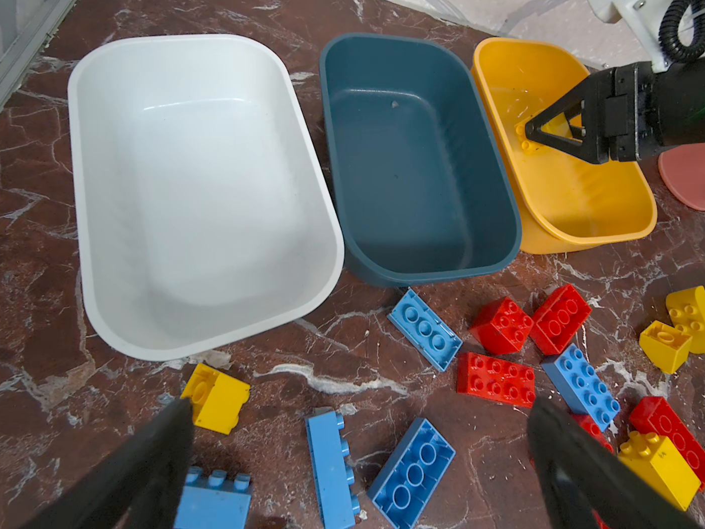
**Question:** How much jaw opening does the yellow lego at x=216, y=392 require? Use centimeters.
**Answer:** About 4.3 centimeters, judging by the image.

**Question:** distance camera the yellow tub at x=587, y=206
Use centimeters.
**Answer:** Roughly 40.9 centimeters.

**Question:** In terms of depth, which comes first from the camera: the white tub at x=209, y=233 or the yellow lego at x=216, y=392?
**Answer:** Looks like the yellow lego.

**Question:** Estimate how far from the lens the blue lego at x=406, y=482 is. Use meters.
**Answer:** About 0.241 meters.

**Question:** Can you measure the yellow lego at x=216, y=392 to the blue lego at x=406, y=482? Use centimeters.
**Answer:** It comes to 14.7 centimeters.

